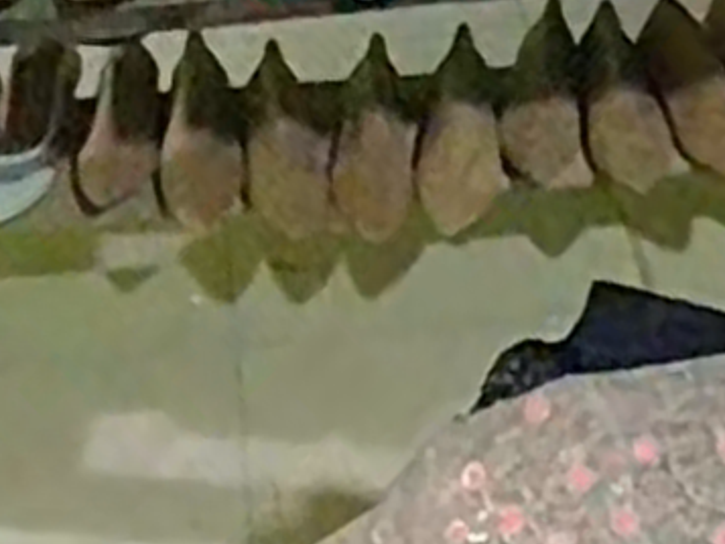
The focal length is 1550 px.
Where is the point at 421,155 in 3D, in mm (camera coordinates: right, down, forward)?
(57, -113, 1502)

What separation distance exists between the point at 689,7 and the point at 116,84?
0.58 metres

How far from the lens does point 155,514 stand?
1569 millimetres

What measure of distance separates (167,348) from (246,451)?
160 mm

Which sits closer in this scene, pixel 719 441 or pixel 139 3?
pixel 719 441

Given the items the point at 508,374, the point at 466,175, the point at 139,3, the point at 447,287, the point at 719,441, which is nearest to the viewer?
the point at 719,441

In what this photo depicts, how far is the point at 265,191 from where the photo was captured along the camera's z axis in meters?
1.51

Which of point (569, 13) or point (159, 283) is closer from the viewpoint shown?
point (569, 13)

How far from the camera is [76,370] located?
1.64 meters

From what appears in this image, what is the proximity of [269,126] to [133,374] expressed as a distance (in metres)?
0.32

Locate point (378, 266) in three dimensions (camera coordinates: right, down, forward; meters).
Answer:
(0.018, -0.006, 1.735)

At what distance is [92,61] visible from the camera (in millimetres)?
1570

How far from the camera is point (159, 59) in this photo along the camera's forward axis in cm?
159.1

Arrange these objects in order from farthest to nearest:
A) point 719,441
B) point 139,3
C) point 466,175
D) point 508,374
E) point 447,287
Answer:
point 447,287, point 466,175, point 139,3, point 508,374, point 719,441

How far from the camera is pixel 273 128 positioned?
1.51 m

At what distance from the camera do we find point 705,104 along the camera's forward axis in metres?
1.55

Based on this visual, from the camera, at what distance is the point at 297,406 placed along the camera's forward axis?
5.583 feet

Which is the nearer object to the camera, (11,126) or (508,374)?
(508,374)

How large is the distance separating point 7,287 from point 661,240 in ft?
2.39

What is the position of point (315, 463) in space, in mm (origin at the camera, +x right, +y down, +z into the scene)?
(-48, 192, 1575)

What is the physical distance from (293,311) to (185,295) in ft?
0.40

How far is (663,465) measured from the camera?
82.5 centimetres

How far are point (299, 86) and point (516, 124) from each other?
8.90 inches
